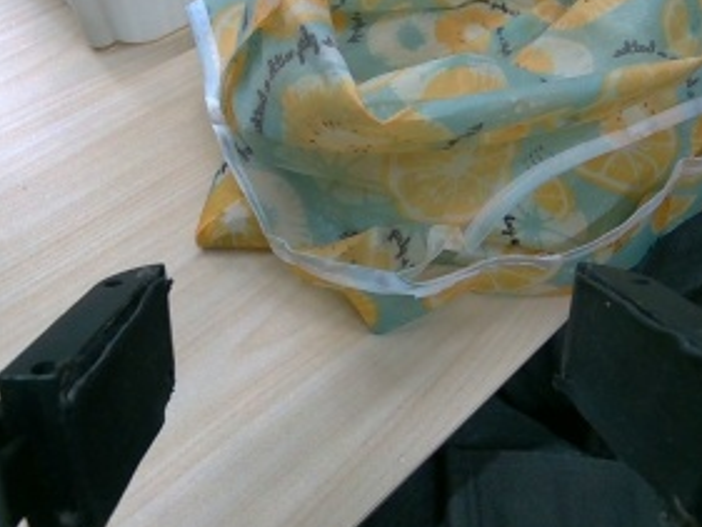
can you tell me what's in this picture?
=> a patterned fabric item with pale trim sits on a light wood surface, with two black gripper fingers in the foreground.
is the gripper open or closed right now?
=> it's open
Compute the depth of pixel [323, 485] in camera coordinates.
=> 16.8 cm
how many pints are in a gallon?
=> there are 8 pints in a gallon.
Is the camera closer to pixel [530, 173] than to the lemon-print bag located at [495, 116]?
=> no
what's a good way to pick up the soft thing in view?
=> pinch a fold of the fabric or its pale trim and lift gently so it doesn't snag.
